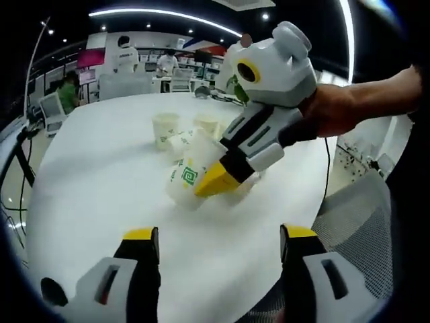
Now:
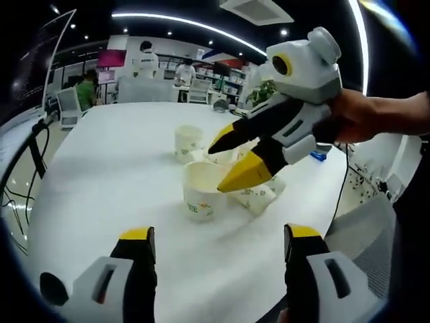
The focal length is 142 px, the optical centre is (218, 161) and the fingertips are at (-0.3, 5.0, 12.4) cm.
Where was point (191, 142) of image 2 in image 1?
[169, 128]
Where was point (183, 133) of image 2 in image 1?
[160, 121]
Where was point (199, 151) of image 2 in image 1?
[178, 137]
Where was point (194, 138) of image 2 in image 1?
[171, 125]
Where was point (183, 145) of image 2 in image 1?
[162, 132]
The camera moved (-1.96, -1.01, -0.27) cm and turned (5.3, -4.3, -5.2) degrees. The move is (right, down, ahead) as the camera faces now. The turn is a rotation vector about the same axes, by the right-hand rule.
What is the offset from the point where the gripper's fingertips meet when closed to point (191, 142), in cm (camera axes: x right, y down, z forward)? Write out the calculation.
Match in image 1: (169, 128)
Lens distortion: small
Corrected for the turn = (169, 128) rotated by (-5.3, 4.3, 5.2) degrees = (184, 139)
Disparity in x = 184 - 191 = -7 px, too small to triangulate
Depth ≈ 33.0 cm
Right of the camera = (x - centre x) * depth / focal length = (191 - 218) * 33.0 / 142 = -6.3 cm
Down from the camera = (y - centre y) * depth / focal length = (142 - 161) * 33.0 / 142 = -4.4 cm
From the fingertips = (right, down, depth) - fingertips = (-6.3, -4.4, 33.0) - (-0.3, 5.0, 12.4) = (-6.0, -9.4, 20.6) cm
Between the fingers? no
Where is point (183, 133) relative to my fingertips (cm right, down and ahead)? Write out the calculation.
Match in image 1: (160, 121)
Lens distortion: small
Corrected for the turn = (160, 121) rotated by (-5.3, 4.3, 5.2) degrees = (176, 131)
Disparity in x = 176 - 183 = -7 px, too small to triangulate
Depth ≈ 33.5 cm
Right of the camera ≈ -8.6 cm
Down from the camera ≈ -6.8 cm
From the fingertips = (right, down, depth) - fingertips = (-8.6, -6.8, 33.5) - (-0.3, 5.0, 12.4) = (-8.3, -11.8, 21.1) cm
Between the fingers? no
